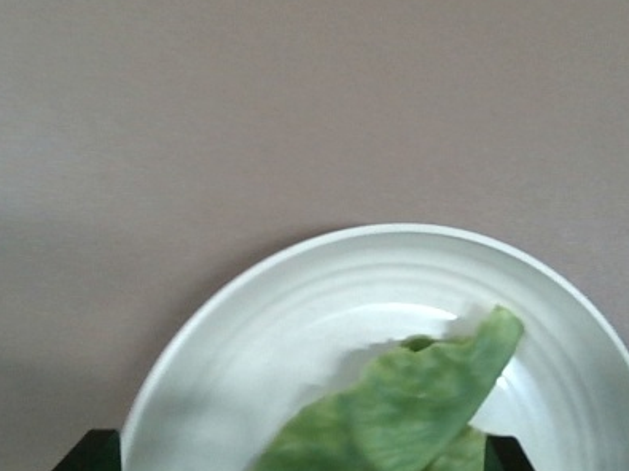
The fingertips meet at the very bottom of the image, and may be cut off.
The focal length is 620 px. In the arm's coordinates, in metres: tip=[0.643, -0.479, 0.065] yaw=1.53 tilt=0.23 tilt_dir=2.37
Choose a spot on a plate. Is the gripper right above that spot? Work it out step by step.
Plate: at (244, 352)
Where the gripper would land: (289, 415)
Offset right in the image: about -0.016 m
Offset up in the image: about 0.023 m
Image right, in the arm's axes = (cos(yaw), sin(yaw)) = (cos(1.53), sin(1.53)) = (0.041, 0.999)
Image up, in the arm's axes = (-sin(yaw), cos(yaw)) = (-0.999, 0.041)
Move = offset right * image right + offset up * image up = -0.016 * (0.041, 0.999) + 0.023 * (-0.999, 0.041) = (-0.024, -0.015) m
New position = tip + move = (0.643, -0.479) + (-0.024, -0.015) = (0.619, -0.494) m
Length of the move = sqrt((-0.024)^2 + (-0.015)^2) = 0.028 m
Lined up (within 0.02 m)? 0.028 >= 0.02, so no
